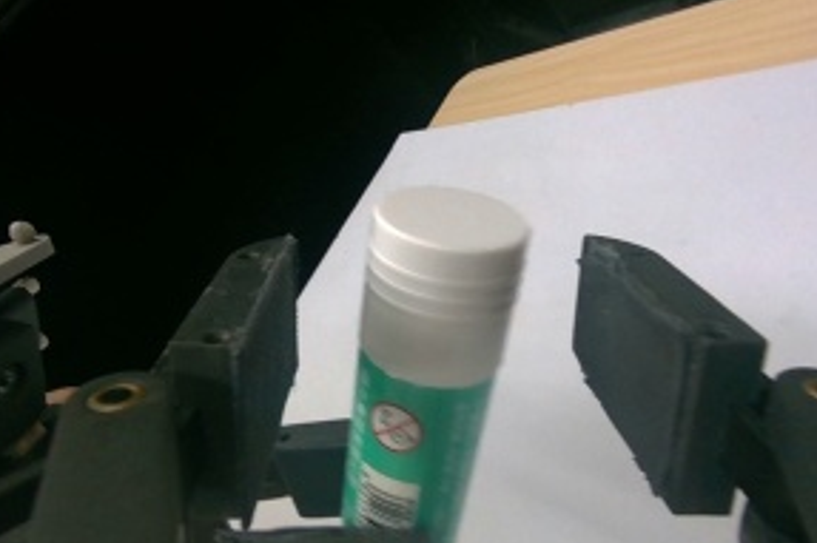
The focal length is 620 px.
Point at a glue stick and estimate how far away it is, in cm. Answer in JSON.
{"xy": [448, 234], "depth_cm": 9.6}
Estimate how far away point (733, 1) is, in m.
0.391
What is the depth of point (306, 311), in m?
0.508
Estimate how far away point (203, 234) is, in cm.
114.0
